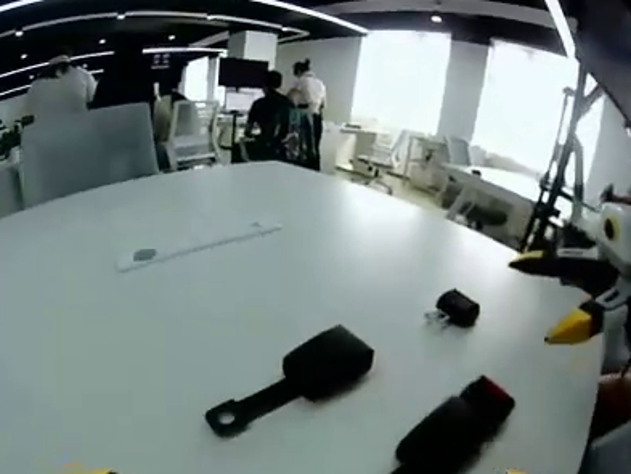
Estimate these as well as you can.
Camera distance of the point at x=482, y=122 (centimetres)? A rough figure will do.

398 cm

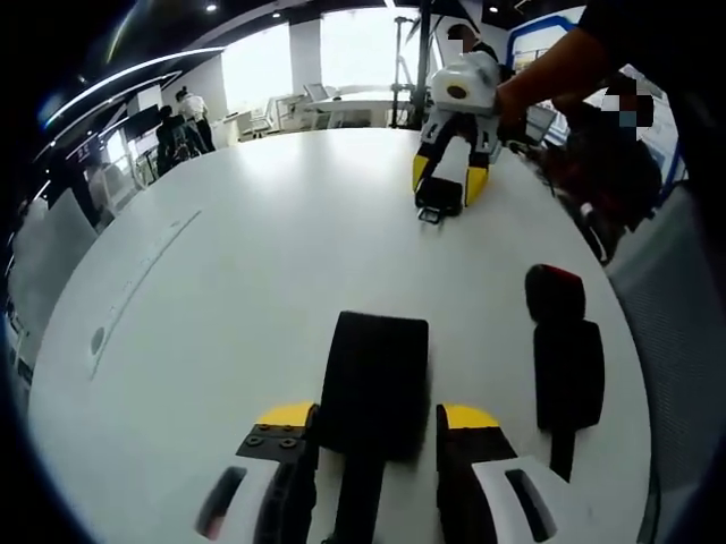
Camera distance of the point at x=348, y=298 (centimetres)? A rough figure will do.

17 cm

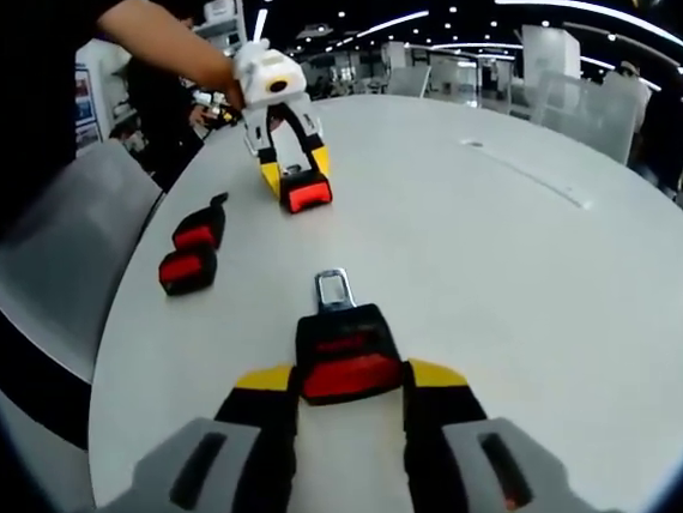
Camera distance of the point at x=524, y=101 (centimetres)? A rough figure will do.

183 cm

